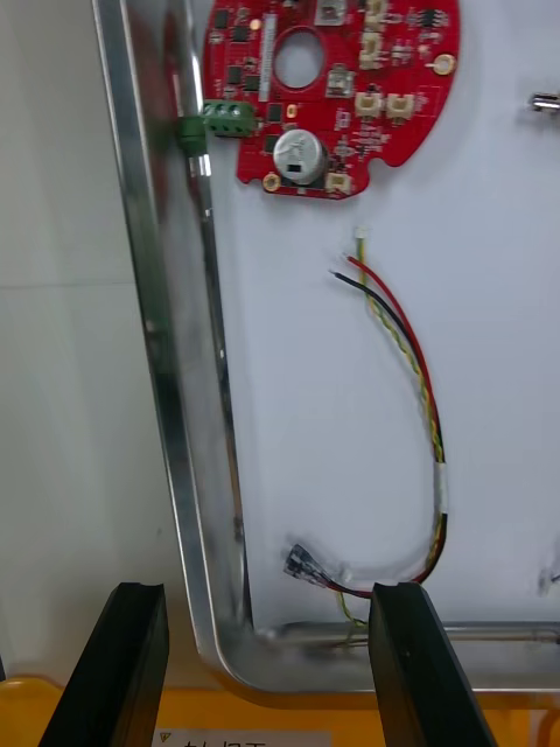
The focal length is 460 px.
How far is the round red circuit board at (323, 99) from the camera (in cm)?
16.3
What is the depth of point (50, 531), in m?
0.233
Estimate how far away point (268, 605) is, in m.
0.230
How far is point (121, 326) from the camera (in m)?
0.202
